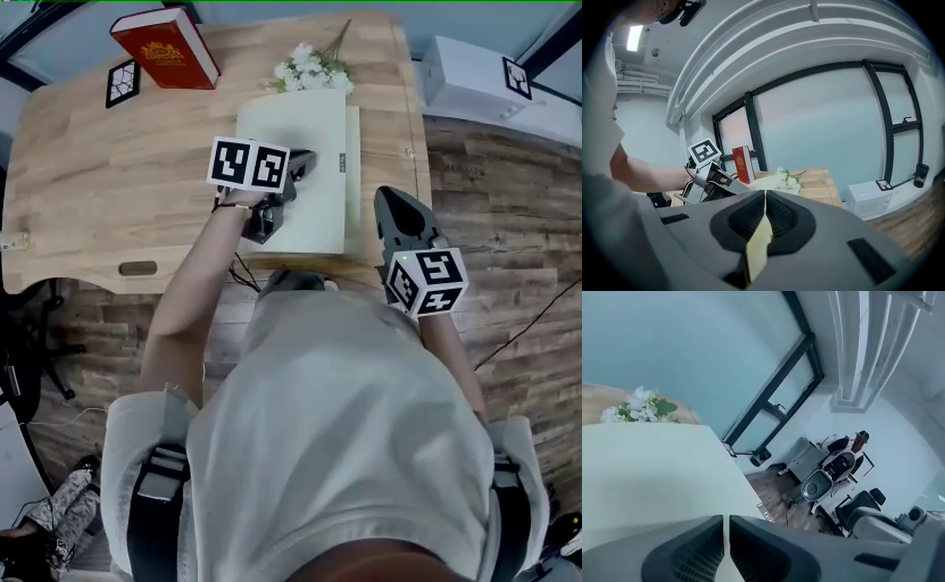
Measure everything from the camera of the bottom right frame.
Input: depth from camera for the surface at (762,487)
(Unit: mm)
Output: 2004 mm
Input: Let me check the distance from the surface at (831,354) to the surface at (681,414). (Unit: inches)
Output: 65 in
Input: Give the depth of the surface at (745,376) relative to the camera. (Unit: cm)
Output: 120 cm
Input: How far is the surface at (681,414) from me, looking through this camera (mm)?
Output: 448 mm
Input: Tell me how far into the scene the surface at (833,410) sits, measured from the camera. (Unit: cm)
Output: 297 cm
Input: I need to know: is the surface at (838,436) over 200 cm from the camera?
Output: Yes
